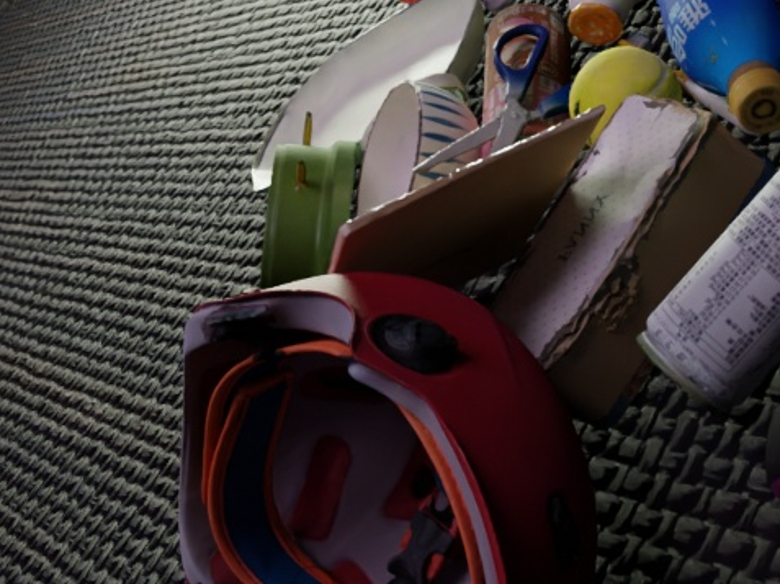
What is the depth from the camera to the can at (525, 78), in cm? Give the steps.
Opposite edges: (528, 3), (524, 136)
Physical size parallel to the image plane ≈ 8.6 cm
Size in the image = √((528 − 524)² + (136 − 3)²) = 133 px
Focal length ≈ 1500 px
Distance from the camera = focal length × physical size ÷ size in the image = 1500 × 8.6 ÷ 133 = 97.0 cm
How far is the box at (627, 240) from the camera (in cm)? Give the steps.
Opposite edges: (709, 114), (546, 373)
Physical size parallel to the image plane ≈ 16.1 cm
Size in the image = √((709 − 546)² + (373 − 114)²) = 306 px
Distance from the camera = focal length × physical size ÷ size in the image = 1500 × 16.1 ÷ 306 = 78.9 cm
